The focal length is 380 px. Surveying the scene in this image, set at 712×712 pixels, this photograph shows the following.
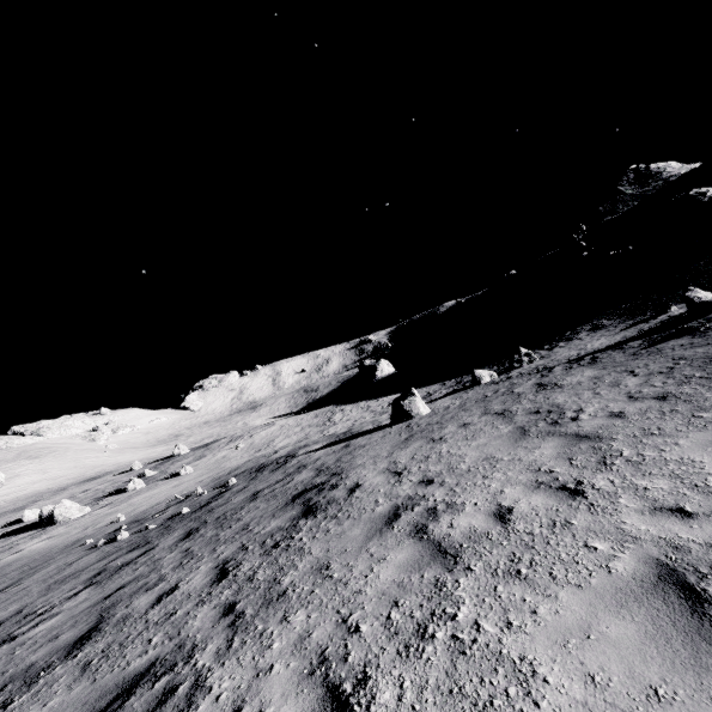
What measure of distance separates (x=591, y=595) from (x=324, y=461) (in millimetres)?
10838

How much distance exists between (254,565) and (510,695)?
16.0 ft

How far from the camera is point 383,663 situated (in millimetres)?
3439

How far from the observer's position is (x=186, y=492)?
1875 centimetres

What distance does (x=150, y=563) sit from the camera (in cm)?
877

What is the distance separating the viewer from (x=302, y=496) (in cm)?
984

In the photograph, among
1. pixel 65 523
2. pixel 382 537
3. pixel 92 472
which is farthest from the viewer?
pixel 92 472

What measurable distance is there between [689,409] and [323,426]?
27014 mm

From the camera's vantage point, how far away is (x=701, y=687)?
95.1 inches

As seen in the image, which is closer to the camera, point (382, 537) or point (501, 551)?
point (501, 551)

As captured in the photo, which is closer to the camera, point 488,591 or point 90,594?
point 488,591

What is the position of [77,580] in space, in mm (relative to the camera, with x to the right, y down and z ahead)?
(-6933, 5645, 9479)

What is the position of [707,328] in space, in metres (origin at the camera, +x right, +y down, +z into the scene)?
(11.00, -0.80, 11.83)

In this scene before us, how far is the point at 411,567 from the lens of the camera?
4.83 meters

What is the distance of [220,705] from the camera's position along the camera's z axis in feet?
11.8

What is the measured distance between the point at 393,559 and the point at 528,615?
2.08m

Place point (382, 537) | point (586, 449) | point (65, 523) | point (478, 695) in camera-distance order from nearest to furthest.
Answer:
point (478, 695) → point (382, 537) → point (586, 449) → point (65, 523)

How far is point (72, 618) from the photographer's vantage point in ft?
23.1

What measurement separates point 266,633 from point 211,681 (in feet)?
2.28

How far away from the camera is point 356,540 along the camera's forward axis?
612 centimetres

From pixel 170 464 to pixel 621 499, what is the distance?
3677 centimetres

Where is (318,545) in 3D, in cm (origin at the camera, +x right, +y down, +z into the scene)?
(-63, 324, 643)

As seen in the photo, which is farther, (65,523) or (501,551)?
(65,523)
